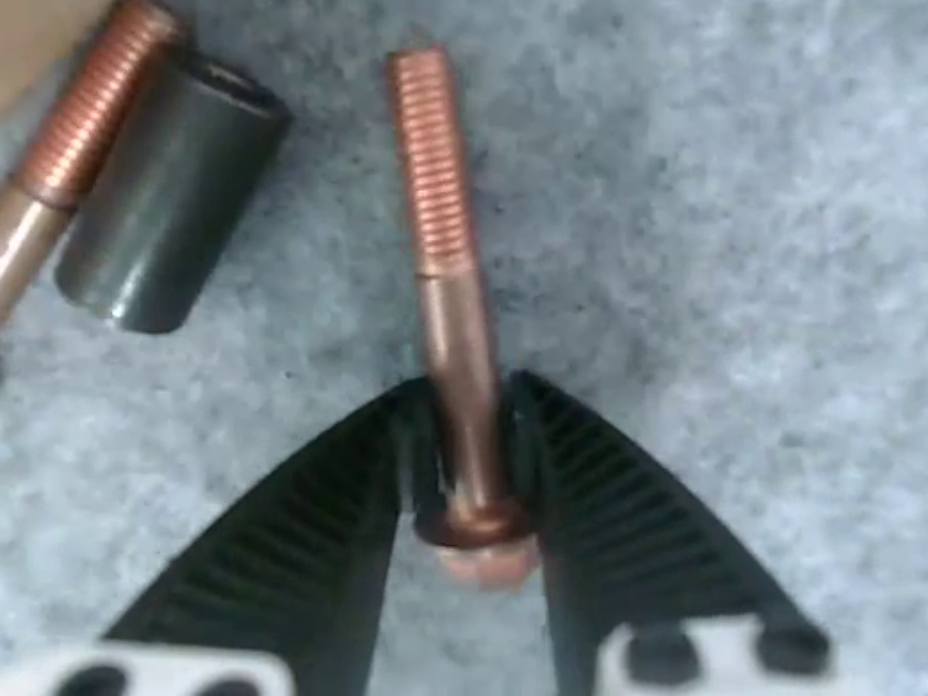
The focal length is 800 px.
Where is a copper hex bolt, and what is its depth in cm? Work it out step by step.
Location: (478, 534)
Edge pixels: (394, 54), (482, 583)
Size in the image = sqrt((482 - 394)^2 + (583 - 54)^2) = 536 px
True size ≈ 7.3 cm
Distance from the camera = focal length * true size / size in the image = 800 * 7.3 / 536 = 10.9 cm
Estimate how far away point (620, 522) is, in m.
0.092
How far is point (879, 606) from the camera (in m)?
0.131
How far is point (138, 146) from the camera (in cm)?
9.9
